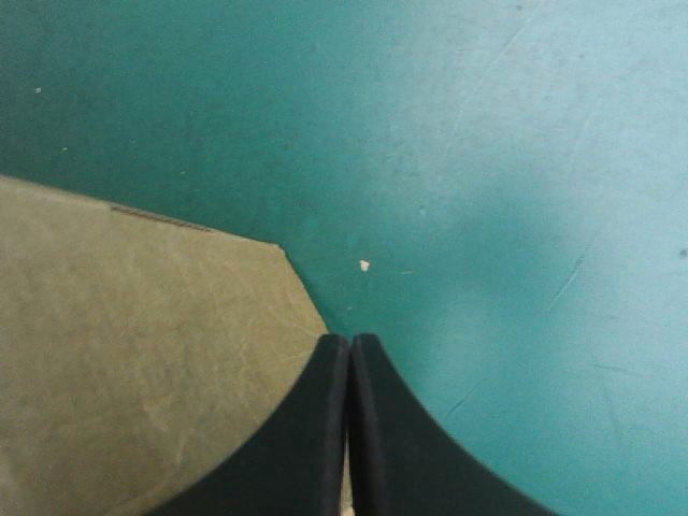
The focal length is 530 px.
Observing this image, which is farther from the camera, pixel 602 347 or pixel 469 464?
pixel 602 347

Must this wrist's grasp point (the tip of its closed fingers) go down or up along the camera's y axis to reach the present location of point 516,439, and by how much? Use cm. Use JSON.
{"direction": "down", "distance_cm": 5.9}

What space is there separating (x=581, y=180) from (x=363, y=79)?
102mm

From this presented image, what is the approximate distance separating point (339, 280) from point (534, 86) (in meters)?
0.120

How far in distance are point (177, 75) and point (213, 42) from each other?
2.5 cm

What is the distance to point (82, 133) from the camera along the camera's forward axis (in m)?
0.287

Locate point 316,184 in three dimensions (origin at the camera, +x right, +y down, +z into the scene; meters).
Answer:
(-0.012, -0.023, 0.252)

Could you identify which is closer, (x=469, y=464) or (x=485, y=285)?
(x=469, y=464)

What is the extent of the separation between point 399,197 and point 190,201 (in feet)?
0.356

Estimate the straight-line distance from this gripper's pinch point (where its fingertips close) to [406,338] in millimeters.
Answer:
129

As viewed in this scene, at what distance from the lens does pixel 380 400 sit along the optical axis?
0.292 feet

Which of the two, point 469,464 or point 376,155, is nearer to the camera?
point 469,464

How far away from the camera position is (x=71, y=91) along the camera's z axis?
28.6 cm

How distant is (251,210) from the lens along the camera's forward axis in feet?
0.864

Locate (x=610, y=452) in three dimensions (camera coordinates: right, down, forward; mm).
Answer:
(112, 92, 226)

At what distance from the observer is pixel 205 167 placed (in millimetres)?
268

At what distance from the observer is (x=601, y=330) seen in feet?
0.726

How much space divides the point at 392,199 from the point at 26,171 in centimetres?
21.1

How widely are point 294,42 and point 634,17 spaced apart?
0.140 m

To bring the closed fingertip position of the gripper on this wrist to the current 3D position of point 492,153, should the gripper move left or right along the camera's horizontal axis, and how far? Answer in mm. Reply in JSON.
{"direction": "right", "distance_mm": 62}

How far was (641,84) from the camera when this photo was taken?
20.6 cm

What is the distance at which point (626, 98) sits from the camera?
0.684 feet

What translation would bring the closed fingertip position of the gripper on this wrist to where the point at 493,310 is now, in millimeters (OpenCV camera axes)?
(65, 2, 111)

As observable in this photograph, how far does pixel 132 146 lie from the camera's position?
0.915 feet

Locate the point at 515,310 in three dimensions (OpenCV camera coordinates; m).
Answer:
(0.075, 0.033, 0.231)
